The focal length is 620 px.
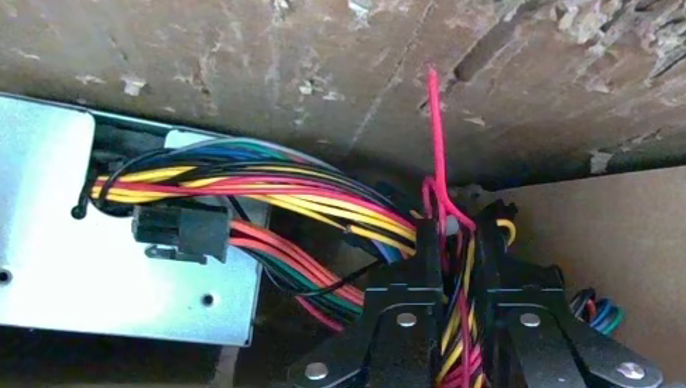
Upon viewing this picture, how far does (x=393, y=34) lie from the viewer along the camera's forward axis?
0.123m

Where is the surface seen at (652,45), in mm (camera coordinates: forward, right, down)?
(107, 56, -27)

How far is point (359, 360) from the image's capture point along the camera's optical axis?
10.1cm

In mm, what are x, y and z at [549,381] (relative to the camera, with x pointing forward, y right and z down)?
(91, 32, 29)

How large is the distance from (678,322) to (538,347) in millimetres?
48

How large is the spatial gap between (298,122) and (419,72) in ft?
0.213

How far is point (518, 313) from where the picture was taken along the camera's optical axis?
112 mm

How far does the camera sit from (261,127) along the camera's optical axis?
208 mm

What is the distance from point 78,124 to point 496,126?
128mm

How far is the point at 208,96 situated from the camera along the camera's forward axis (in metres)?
0.184

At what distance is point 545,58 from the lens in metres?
0.121

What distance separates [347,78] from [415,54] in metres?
0.025

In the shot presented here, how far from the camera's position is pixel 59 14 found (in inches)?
5.36

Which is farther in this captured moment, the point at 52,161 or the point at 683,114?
the point at 52,161

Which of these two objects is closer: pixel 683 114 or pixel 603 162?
pixel 683 114

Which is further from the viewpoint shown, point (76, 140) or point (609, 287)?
point (76, 140)

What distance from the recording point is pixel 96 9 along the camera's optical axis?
0.131 metres
